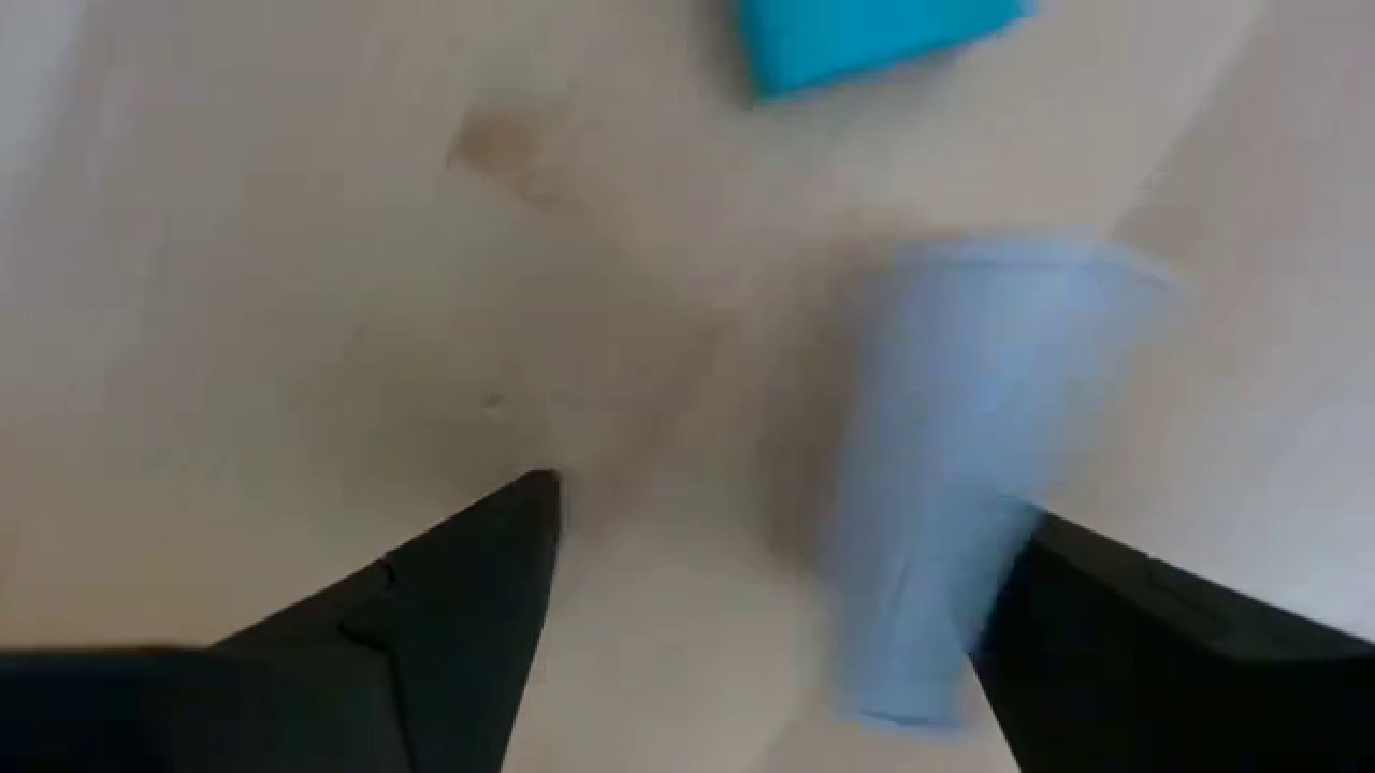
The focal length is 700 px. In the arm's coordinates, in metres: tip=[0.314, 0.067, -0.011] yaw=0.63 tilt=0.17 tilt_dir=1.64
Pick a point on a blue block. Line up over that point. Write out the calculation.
Blue block: pixel (813, 39)
Spot straight below the gripper: (747, 491)
Error right in the picture ≈ 0.004 m
Error up in the picture ≈ 0.064 m
Picture right, in the arm's axes = (cos(yaw), sin(yaw)) = (cos(0.63), sin(0.63)) = (0.808, 0.589)
Picture up, in the arm's axes = (-sin(yaw), cos(yaw)) = (-0.589, 0.808)
Move = error right × picture right + error up × picture up = 0.004 × (0.808, 0.589) + 0.064 × (-0.589, 0.808) = (-0.034, 0.054) m
Goal = tip + move = (0.314, 0.067) + (-0.034, 0.054) = (0.280, 0.121) m
Length of the move = √((-0.034)² + 0.054²) = 0.064 m
Lined up to begin with (within 0.02 m)? 0.064 ≥ 0.02, so no
